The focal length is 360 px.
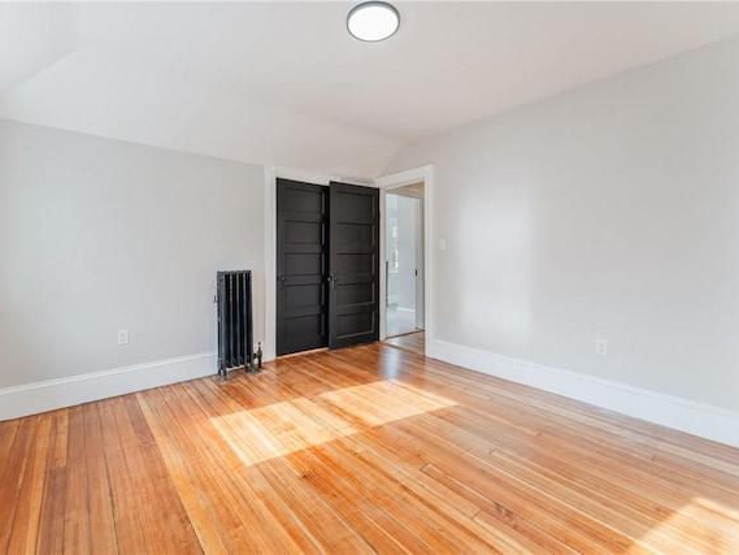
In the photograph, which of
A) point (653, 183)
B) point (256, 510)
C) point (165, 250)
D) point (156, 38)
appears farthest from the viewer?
point (165, 250)

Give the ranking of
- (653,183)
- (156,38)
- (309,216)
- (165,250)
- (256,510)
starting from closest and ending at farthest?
(256,510), (156,38), (653,183), (165,250), (309,216)

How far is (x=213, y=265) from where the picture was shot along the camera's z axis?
3.44 metres

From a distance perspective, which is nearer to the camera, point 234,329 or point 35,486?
point 35,486

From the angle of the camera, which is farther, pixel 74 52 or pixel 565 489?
pixel 74 52

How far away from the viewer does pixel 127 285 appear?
2.94 meters

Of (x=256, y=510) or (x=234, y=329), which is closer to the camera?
(x=256, y=510)

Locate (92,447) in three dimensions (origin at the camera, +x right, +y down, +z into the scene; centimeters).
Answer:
(-166, 102, 208)

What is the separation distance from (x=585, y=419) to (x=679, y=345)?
779 millimetres

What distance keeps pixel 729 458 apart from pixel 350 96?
3.46m

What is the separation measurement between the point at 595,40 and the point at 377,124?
6.21ft

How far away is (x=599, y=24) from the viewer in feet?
6.91

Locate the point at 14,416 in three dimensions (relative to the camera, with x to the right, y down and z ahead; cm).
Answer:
(-250, 98, 243)

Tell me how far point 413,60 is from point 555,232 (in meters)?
1.76

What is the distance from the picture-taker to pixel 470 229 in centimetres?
364

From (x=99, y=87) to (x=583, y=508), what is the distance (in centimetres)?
383

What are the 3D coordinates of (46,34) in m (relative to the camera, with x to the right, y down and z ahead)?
(-1.83, -1.37, 1.96)

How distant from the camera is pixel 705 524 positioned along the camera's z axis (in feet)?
5.21

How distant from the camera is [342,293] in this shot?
14.5 feet

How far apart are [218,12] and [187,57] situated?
0.57 meters

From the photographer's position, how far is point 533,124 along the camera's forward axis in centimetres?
314

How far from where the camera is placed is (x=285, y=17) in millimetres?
1966

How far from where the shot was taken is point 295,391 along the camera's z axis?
3.01 m
